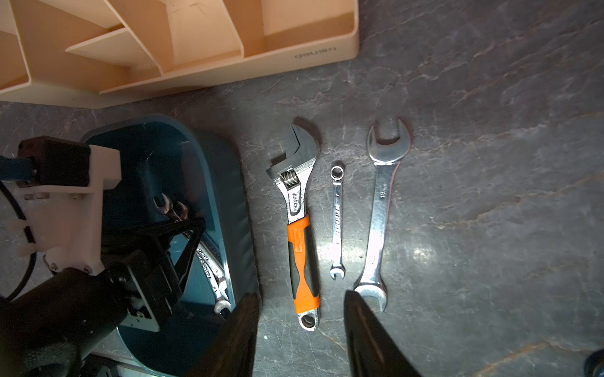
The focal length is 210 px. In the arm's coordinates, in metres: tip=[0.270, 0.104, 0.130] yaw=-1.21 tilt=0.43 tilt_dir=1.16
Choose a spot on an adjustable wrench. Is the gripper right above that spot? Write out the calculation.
Adjustable wrench: pixel (288, 173)
Going straight down, the gripper lands at: (338, 219)
Offset right in the image: about -0.048 m
Offset up in the image: about 0.042 m
Image right, in the arm's axes = (cos(yaw), sin(yaw)) = (cos(-1.21), sin(-1.21)) = (0.353, -0.936)
Image up, in the arm's axes = (-sin(yaw), cos(yaw)) = (0.936, 0.353)
Move = offset right * image right + offset up * image up = -0.048 * (0.353, -0.936) + 0.042 * (0.936, 0.353) = (0.022, 0.060) m
Target = tip + move = (0.270, 0.104) + (0.022, 0.060) = (0.292, 0.164) m
Distance to move = sqrt(0.022^2 + 0.060^2) = 0.064 m
Lined up (within 0.02 m)? 0.064 >= 0.02, so no
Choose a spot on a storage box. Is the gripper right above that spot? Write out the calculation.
Storage box: pixel (95, 54)
Going straight down, the gripper lands at: (338, 219)
Offset right in the image: about -0.218 m
Offset up in the image: about 0.144 m
Image right, in the arm's axes = (cos(yaw), sin(yaw)) = (cos(-1.21), sin(-1.21)) = (0.353, -0.936)
Image up, in the arm's axes = (-sin(yaw), cos(yaw)) = (0.936, 0.353)
Move = offset right * image right + offset up * image up = -0.218 * (0.353, -0.936) + 0.144 * (0.936, 0.353) = (0.058, 0.255) m
Target = tip + move = (0.270, 0.104) + (0.058, 0.255) = (0.328, 0.359) m
Distance to move = sqrt(0.058^2 + 0.255^2) = 0.262 m
Lined up (within 0.02 m)? 0.262 >= 0.02, so no
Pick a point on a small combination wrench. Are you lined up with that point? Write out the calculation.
Small combination wrench: pixel (210, 264)
Going straight down, the gripper lands at: (338, 219)
Offset right in the image: about -0.156 m
Offset up in the image: about -0.070 m
Image right, in the arm's axes = (cos(yaw), sin(yaw)) = (cos(-1.21), sin(-1.21)) = (0.353, -0.936)
Image up, in the arm's axes = (-sin(yaw), cos(yaw)) = (0.936, 0.353)
Move = offset right * image right + offset up * image up = -0.156 * (0.353, -0.936) + (-0.070) * (0.936, 0.353) = (-0.121, 0.121) m
Target = tip + move = (0.270, 0.104) + (-0.121, 0.121) = (0.149, 0.225) m
Distance to move = sqrt((-0.121)^2 + 0.121^2) = 0.171 m
Lined up (within 0.02 m)? 0.171 >= 0.02, so no
